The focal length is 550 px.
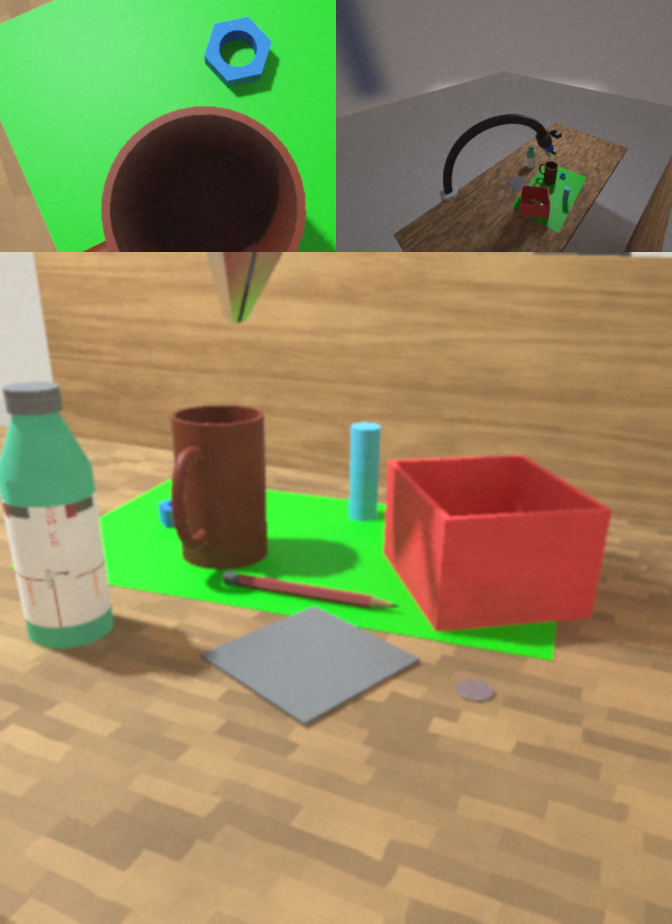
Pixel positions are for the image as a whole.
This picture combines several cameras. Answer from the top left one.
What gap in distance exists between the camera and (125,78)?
1.022 ft

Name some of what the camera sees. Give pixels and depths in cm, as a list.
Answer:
- mug [196, 210]: 29.3 cm
- nut [241, 34]: 29.8 cm

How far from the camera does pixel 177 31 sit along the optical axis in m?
0.313

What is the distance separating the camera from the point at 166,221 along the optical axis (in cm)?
29.4

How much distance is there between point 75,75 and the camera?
315 mm

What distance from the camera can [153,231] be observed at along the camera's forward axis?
287 millimetres

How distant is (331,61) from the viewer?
0.991ft
